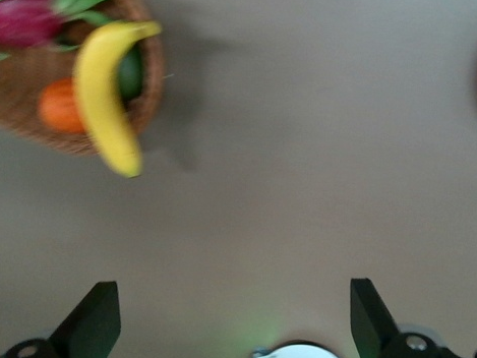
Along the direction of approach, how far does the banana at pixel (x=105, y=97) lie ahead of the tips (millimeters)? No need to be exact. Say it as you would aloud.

Two hundred eighty-five millimetres

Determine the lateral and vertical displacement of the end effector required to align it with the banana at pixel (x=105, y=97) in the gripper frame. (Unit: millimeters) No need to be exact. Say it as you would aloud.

One hundred fifty-nine millimetres left / seventy-nine millimetres up

